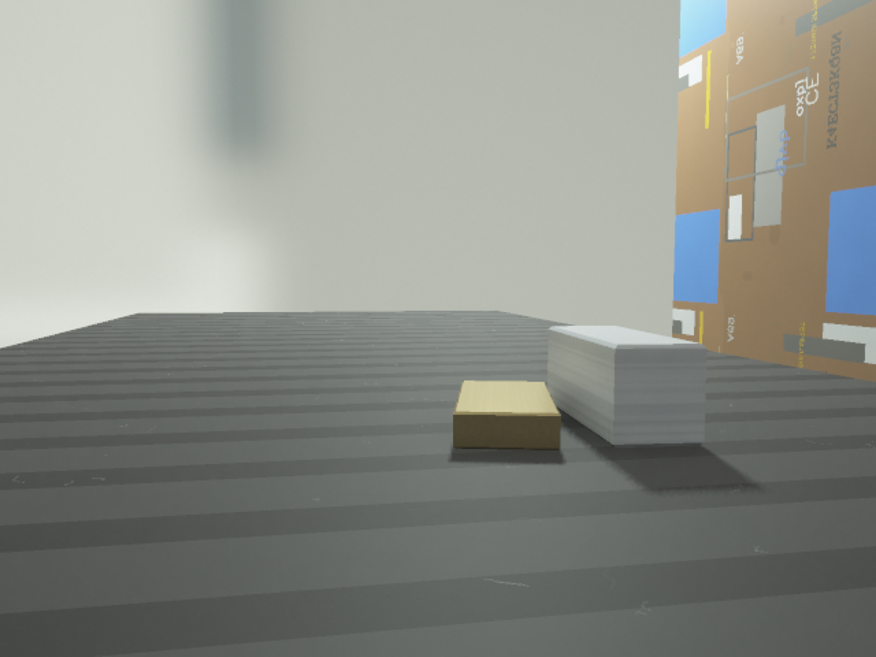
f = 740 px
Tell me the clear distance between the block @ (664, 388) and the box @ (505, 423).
5 mm
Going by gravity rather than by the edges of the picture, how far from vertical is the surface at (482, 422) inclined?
1 deg
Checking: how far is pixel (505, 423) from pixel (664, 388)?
52 mm
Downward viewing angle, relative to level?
4 deg
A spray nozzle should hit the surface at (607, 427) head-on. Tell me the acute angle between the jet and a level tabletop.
0 deg
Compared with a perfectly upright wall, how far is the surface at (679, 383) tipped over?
0 deg
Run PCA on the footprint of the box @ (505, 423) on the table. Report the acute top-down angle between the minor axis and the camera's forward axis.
86 deg
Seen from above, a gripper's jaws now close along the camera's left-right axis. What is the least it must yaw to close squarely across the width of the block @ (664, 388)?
6 deg
